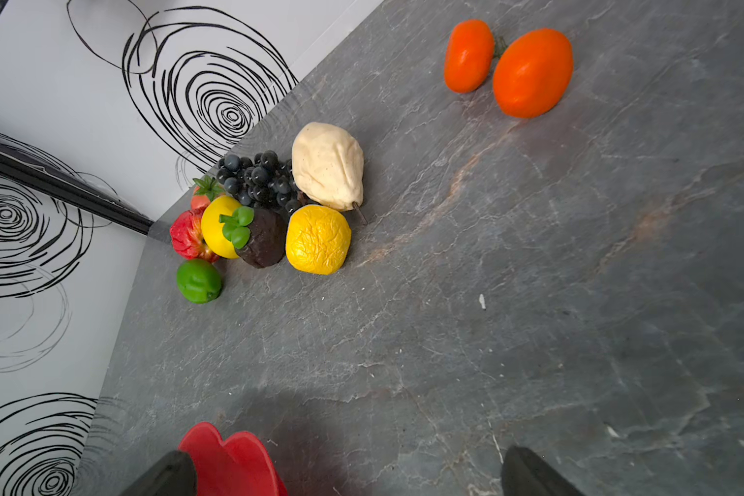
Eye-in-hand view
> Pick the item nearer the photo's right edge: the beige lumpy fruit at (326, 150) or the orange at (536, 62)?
The orange.
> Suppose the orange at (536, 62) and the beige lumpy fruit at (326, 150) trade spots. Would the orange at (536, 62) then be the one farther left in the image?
Yes.
